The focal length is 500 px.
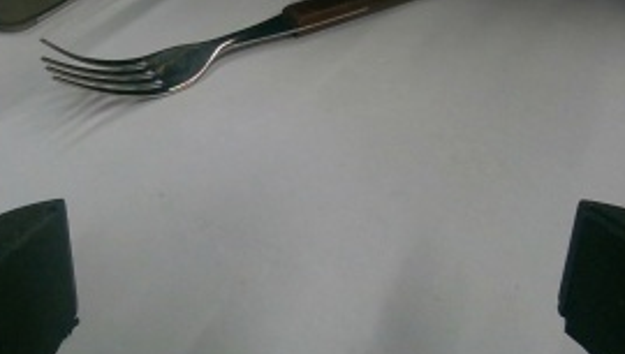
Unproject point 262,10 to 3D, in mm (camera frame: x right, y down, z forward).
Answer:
(-24, -78, 234)

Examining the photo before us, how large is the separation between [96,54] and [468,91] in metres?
0.15

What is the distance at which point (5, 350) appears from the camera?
66 millimetres

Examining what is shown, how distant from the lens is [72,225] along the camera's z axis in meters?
0.14

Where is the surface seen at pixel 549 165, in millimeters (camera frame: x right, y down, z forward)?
(88, -4, 196)

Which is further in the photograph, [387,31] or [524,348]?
[387,31]

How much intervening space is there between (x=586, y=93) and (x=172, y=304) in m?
0.20

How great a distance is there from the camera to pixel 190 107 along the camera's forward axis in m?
0.18

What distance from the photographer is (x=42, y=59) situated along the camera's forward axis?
18.0cm

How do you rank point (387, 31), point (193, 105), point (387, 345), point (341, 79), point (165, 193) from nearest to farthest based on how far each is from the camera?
point (387, 345)
point (165, 193)
point (193, 105)
point (341, 79)
point (387, 31)

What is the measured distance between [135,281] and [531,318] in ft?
0.37

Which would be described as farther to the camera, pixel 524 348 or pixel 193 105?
pixel 193 105

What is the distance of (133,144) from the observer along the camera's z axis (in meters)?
0.17

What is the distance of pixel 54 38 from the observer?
0.645ft

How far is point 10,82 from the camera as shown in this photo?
0.18 metres

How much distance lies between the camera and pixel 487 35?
0.818ft

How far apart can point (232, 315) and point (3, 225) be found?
73 millimetres

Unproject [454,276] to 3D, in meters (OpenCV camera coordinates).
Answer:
(0.042, 0.030, 0.155)

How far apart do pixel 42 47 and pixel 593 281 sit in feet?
0.65

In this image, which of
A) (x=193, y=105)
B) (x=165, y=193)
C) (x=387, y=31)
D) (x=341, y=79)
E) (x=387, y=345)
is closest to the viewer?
(x=387, y=345)

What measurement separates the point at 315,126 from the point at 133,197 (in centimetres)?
7.2

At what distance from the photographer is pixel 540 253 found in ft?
0.55
